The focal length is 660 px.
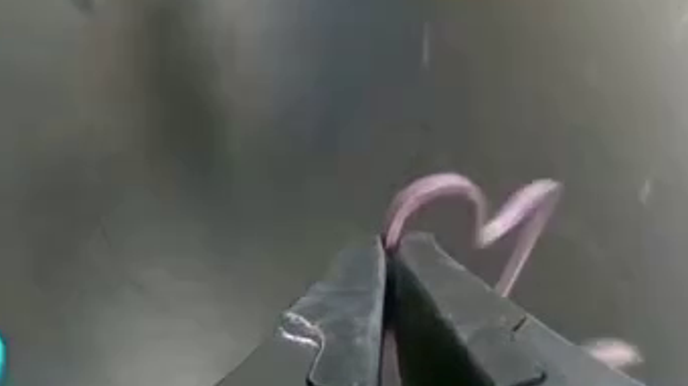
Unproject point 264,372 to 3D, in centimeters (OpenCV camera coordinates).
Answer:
(-0.8, 1.7, 6.3)

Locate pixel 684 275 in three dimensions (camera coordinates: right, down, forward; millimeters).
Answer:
(100, 24, 195)

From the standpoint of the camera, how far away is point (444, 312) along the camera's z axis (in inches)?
3.01

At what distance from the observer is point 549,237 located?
7.93 inches

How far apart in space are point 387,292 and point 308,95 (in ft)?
0.474

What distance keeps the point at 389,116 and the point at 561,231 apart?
0.067m

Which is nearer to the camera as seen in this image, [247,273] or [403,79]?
[247,273]

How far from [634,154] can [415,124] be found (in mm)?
72

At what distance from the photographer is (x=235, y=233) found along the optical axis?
0.202 m

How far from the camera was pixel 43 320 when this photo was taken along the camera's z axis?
18.9cm

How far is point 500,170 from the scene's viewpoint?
212mm

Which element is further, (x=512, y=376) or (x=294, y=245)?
(x=294, y=245)

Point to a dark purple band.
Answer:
[517,213]

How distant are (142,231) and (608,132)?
0.507 ft

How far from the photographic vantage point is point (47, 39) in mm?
239

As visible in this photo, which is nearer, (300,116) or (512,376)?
(512,376)

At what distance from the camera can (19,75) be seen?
0.231 metres

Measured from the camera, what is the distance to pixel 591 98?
22.7 centimetres
